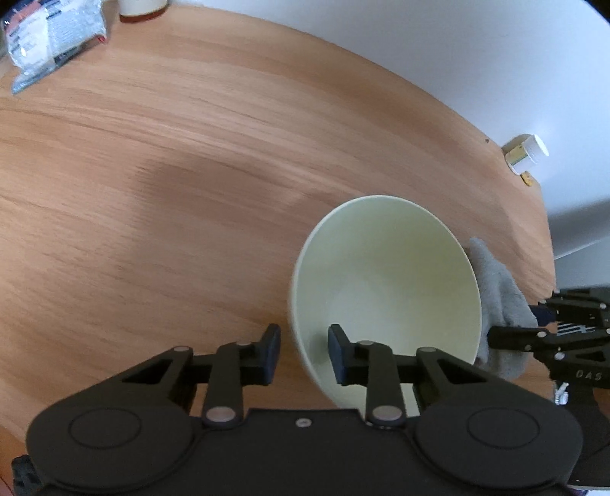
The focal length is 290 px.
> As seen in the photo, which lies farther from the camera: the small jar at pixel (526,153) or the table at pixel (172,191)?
The small jar
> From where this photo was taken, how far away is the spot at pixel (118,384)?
Around 6.3 cm
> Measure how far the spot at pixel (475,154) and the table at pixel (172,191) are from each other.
Around 42.2 cm
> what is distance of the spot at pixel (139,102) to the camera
Around 23.0 cm
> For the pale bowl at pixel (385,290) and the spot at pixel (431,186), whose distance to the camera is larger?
The spot at pixel (431,186)
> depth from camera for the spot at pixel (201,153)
Around 22.8 cm
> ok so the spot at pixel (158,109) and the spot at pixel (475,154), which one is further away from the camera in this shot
The spot at pixel (475,154)
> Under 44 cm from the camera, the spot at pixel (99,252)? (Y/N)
Y
